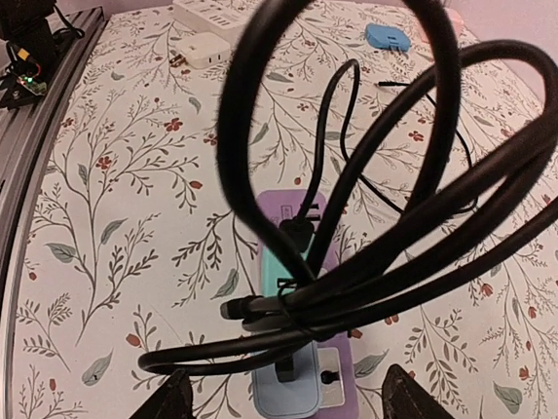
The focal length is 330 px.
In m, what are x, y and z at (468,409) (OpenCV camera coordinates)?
(0.131, 0.138, 0.175)

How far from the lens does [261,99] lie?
339 millimetres

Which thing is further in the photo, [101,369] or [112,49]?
[112,49]

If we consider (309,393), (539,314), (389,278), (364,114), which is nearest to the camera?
(389,278)

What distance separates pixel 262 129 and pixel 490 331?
0.879 ft

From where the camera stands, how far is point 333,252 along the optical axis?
24.1 cm

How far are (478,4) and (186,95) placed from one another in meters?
0.614

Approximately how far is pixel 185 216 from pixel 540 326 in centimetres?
31.2

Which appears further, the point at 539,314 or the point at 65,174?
the point at 65,174

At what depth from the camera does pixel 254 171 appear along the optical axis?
11.05 inches

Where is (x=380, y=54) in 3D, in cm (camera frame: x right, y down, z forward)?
(14.4, -22.2, 42.4)

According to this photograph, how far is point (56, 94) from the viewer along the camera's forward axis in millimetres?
336

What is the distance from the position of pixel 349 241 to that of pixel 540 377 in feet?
0.662

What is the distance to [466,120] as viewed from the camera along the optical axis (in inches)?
13.95

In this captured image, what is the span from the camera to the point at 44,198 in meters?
0.249

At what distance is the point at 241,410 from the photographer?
17.4cm

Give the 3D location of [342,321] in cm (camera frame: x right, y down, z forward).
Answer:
(1.5, 2.7, 7.7)

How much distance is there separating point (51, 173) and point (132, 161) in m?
0.087

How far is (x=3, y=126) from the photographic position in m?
0.301

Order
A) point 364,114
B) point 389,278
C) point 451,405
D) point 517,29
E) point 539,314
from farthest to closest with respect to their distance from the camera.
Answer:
1. point 517,29
2. point 364,114
3. point 539,314
4. point 451,405
5. point 389,278

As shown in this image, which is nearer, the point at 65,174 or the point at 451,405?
the point at 451,405

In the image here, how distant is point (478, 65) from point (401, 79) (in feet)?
0.669

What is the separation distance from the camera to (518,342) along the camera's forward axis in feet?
0.663
